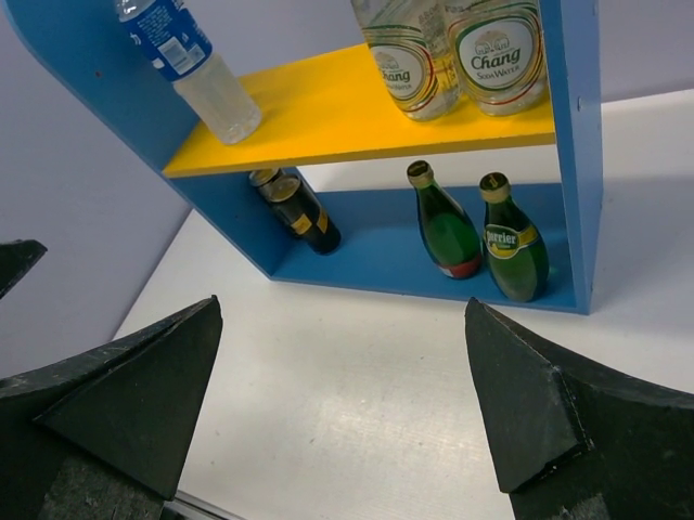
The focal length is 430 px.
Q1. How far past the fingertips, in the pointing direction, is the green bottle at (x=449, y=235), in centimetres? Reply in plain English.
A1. Along the tool axis, the green bottle at (x=449, y=235) sits beyond the tool tip by 27.3 centimetres.

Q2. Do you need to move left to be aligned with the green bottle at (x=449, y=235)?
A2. no

